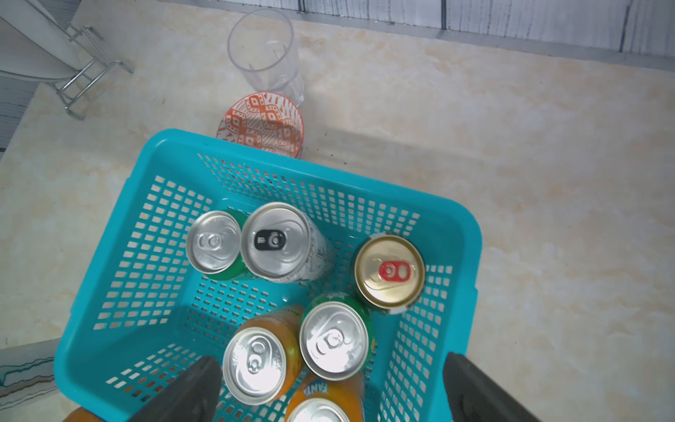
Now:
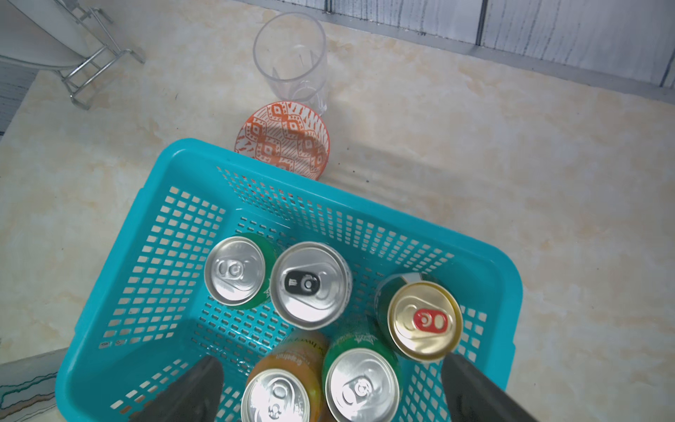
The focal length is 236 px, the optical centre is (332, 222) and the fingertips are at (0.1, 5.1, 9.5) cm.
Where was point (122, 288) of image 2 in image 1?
[113, 271]
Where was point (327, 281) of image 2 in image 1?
[292, 237]
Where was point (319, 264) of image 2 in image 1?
[285, 222]
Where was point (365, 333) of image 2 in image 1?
[337, 291]
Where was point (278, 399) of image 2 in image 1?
[257, 355]
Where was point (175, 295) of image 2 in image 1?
[166, 282]
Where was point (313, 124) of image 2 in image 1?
[289, 112]
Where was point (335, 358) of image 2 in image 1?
[308, 313]
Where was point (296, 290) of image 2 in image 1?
[265, 246]
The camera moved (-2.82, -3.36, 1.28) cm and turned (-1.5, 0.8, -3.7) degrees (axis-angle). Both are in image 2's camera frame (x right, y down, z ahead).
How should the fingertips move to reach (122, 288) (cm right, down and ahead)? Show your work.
Match in image 1: (113, 271)
Lens distortion: small
Corrected for the turn = (113, 271) rotated by (1.5, -0.8, 3.7) degrees = (105, 251)
Shift in y = 251 - 288 = -37 px
Pixels from centre = 251 - 222 = 29 px
Depth = (focal length * move down - pixels from centre * move ahead) / shift = (236 * (-3.36) - 29 * 1.28) / (-37) = (-792.96 - 37.12) / (-37) = -830.08 / (-37) = 22.4 cm
Right of the camera ≈ -20.0 cm
Down from the camera ≈ 5.8 cm
Offset = (right, down, depth) - fingertips = (-20.0, 5.8, 22.4) - (0.1, 5.1, 9.5) = (-20.1, 0.7, 12.9) cm
Between the fingers? no
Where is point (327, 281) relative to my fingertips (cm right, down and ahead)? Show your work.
Match in image 1: (292, 237)
Lens distortion: small
Corrected for the turn = (292, 237) rotated by (1.5, -0.8, 3.7) degrees = (288, 228)
Shift in y = 228 - 281 = -53 px
Pixels from centre = 228 - 222 = 6 px
Depth = (focal length * move down - pixels from centre * move ahead) / shift = (236 * (-3.36) - 6 * 1.28) / (-53) = (-792.96 - 7.68) / (-53) = -800.64 / (-53) = 15.1 cm
Right of the camera ≈ -0.4 cm
Down from the camera ≈ 3.5 cm
Offset = (right, down, depth) - fingertips = (-0.4, 3.5, 15.1) - (0.1, 5.1, 9.5) = (-0.5, -1.6, 5.6) cm
Between the fingers? no
